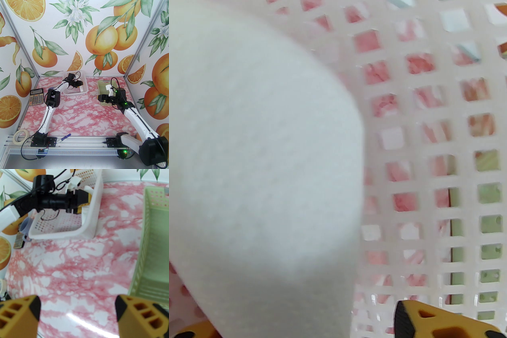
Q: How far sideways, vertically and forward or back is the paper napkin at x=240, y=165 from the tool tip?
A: left 0.012m / up 0.065m / back 0.021m
